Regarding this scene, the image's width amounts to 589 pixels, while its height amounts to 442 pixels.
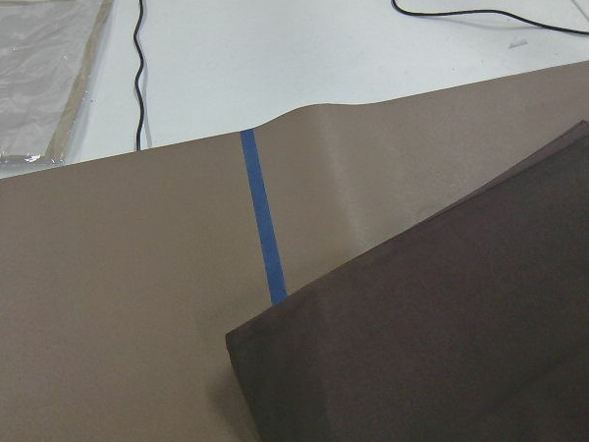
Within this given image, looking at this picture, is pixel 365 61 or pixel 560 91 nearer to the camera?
pixel 560 91

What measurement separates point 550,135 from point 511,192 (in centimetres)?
6.6

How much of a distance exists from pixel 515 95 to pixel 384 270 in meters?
0.182

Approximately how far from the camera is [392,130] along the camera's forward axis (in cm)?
33.3

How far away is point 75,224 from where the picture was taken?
12.29 inches

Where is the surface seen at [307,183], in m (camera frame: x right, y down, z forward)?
(0.009, -0.026, 0.315)

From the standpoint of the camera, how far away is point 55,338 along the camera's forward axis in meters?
0.273

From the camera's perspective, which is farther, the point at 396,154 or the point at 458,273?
the point at 396,154

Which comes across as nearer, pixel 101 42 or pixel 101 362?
pixel 101 362

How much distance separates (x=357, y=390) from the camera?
234mm

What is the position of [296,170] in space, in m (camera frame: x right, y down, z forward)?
(0.002, -0.035, 0.320)

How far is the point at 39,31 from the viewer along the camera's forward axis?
22.47 inches

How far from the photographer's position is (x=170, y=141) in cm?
48.0

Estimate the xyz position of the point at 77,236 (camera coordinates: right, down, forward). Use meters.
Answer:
(-0.146, 0.010, 0.308)

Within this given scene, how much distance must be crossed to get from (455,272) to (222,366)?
0.471 feet

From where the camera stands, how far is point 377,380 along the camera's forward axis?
0.773ft

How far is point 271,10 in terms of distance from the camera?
577 mm

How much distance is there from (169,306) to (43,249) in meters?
0.101

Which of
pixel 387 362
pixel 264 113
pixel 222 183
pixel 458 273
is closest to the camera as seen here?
pixel 387 362

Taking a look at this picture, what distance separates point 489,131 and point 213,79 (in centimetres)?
31.8

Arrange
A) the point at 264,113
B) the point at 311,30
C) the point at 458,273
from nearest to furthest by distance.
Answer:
the point at 458,273 → the point at 264,113 → the point at 311,30

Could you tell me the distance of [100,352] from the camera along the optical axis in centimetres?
26.7

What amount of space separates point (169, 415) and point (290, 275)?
10.3 cm
